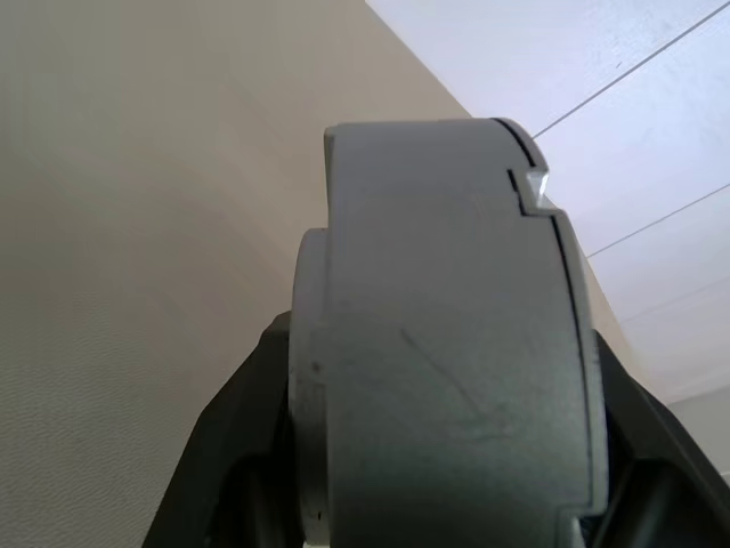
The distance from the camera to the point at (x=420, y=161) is 69 millimetres.
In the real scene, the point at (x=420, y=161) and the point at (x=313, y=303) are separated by 27 millimetres, point to point.
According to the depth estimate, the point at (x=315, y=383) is 60 millimetres from the camera.
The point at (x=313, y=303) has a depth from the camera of 64 millimetres.
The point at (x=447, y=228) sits 62 millimetres from the camera.
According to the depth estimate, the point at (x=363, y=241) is 62 millimetres from the camera.
